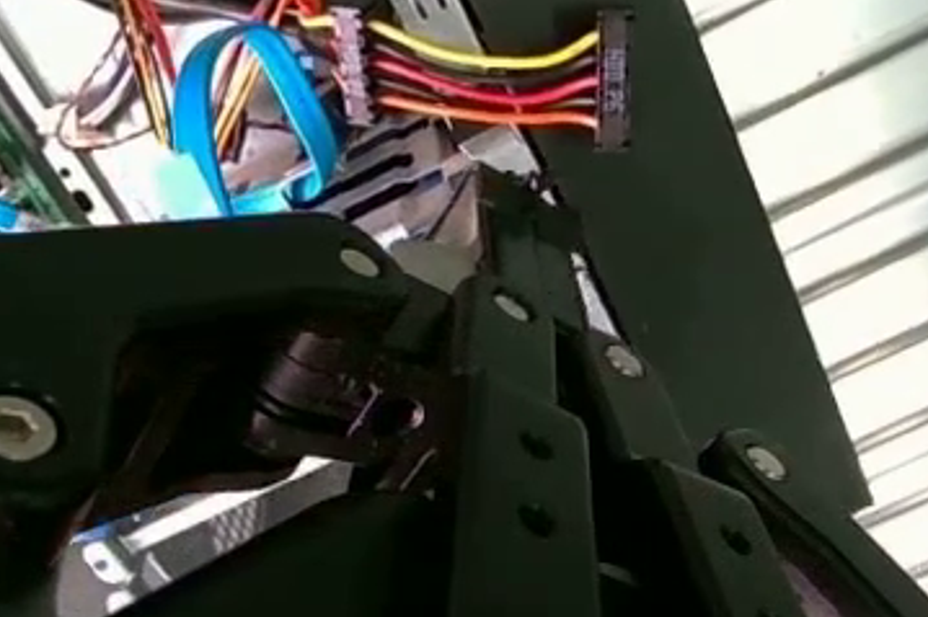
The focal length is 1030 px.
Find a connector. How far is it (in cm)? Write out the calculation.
Pixel: (616, 19)
Opposite edges: (615, 11), (615, 148)
Apparent size = 148 − 11 = 137 px
Physical size ≈ 2.3 cm
Distance from the camera = focal length × physical size / apparent size = 1030 × 2.3 / 137 = 17.3 cm
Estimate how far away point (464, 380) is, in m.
0.10
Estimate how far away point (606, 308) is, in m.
0.21
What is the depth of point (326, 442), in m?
0.11
